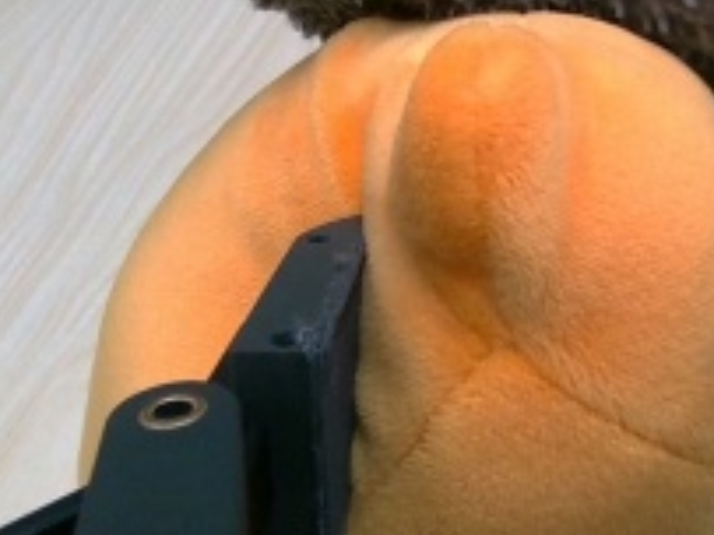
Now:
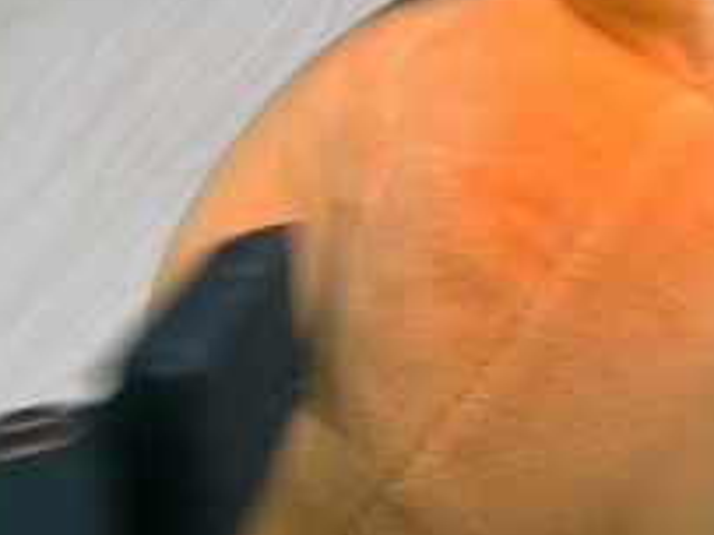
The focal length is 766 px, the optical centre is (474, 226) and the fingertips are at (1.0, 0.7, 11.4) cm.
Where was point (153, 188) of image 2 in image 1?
[127, 176]
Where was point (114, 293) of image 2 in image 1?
[99, 282]
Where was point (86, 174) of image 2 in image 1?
[64, 169]
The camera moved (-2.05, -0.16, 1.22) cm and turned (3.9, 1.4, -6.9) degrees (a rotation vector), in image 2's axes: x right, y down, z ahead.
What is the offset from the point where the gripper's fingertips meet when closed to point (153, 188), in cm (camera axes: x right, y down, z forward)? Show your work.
In image 1: (127, 176)
Lens distortion: small
Corrected for the turn = (127, 176) rotated by (-3.9, -1.4, 6.9) degrees = (111, 185)
Shift in x = 111 − 153 = -42 px
Pixels from centre = 111 − 474 = -363 px
Depth = (focal length × move right − pixels from centre × move ahead) ÷ shift = (766 × (-2.05) − (-363) × 1.22) ÷ (-42) = (-1570.3 − (-442.86)) ÷ (-42) = -1127.44 ÷ (-42) = 26.8 cm
Right of the camera = (x − centre x) × depth ÷ focal length = (153 − 474) × 26.8 ÷ 766 = -11.2 cm
Down from the camera = (y − centre y) × depth ÷ focal length = (188 − 226) × 26.8 ÷ 766 = -1.3 cm
From the fingertips = (right, down, depth) − fingertips = (-11.2, -1.3, 26.8) − (1.0, 0.7, 11.4) = (-12.2, -2.0, 15.4) cm
Between the fingers? no
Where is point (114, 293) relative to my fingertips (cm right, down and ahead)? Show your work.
In image 1: (99, 282)
Lens distortion: small
Corrected for the turn = (99, 282) rotated by (-3.9, -1.4, 6.9) degrees = (66, 288)
Shift in x = 66 − 114 = -48 px
Pixels from centre = 66 − 474 = -408 px
Depth = (focal length × move right − pixels from centre × move ahead) ÷ shift = (766 × (-2.05) − (-408) × 1.22) ÷ (-48) = (-1570.3 − (-497.76)) ÷ (-48) = -1072.54 ÷ (-48) = 22.3 cm
Right of the camera = (x − centre x) × depth ÷ focal length = (114 − 474) × 22.3 ÷ 766 = -10.5 cm
Down from the camera = (y − centre y) × depth ÷ focal length = (293 − 226) × 22.3 ÷ 766 = 2.0 cm
From the fingertips = (right, down, depth) − fingertips = (-10.5, 2.0, 22.3) − (1.0, 0.7, 11.4) = (-11.5, 1.3, 10.9) cm
Between the fingers? no
